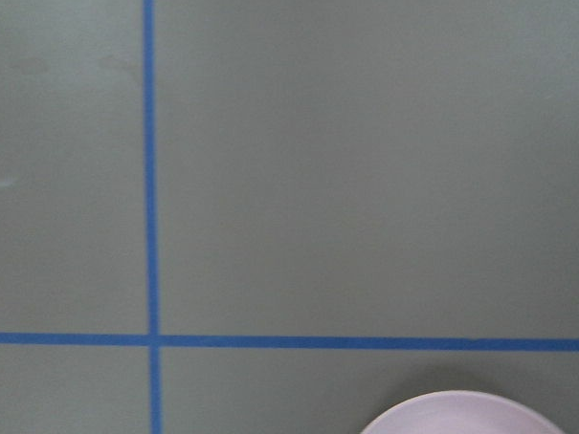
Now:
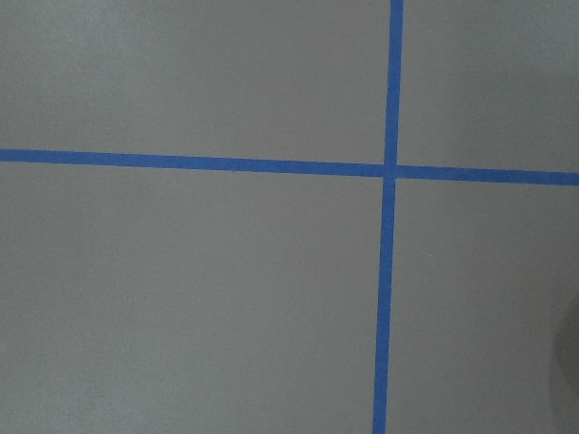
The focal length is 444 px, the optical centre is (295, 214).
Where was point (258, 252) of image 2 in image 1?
[42, 417]
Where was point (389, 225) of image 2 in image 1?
[152, 390]
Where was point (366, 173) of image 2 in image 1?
[130, 343]
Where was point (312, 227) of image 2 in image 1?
[86, 393]
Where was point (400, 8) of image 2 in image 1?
[155, 195]
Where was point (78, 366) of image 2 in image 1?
out of view
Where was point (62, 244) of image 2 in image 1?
out of view
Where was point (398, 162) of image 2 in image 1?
[158, 333]
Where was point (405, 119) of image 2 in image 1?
[162, 294]
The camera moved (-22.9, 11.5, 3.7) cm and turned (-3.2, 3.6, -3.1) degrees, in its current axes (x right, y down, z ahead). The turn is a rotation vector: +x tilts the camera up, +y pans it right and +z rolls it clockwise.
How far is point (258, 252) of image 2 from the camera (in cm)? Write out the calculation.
Match in image 1: (42, 417)
Lens distortion: small
With the camera's turn undone = (42, 417) rotated by (3.2, -3.6, 3.1) degrees = (0, 380)
Parallax in x = 0 − 258 = -258 px
Pixels from centre = 0 − 295 = -295 px
Depth = (focal length × move right − pixels from centre × move ahead) / parallax = (444 × (-22.9) − (-295) × 3.7) / (-258) = (-10167.6 − (-1091.5)) / (-258) = -9076.1 / (-258) = 35.2 cm
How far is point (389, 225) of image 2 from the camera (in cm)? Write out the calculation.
Match in image 1: (152, 390)
Lens distortion: small
With the camera's turn undone = (152, 390) rotated by (3.2, -3.6, 3.1) degrees = (115, 357)
Parallax in x = 115 − 389 = -274 px
Pixels from centre = 115 − 295 = -180 px
Depth = (focal length × move right − pixels from centre × move ahead) / parallax = (444 × (-22.9) − (-180) × 3.7) / (-274) = (-10167.6 − (-666)) / (-274) = -9501.6 / (-274) = 34.7 cm
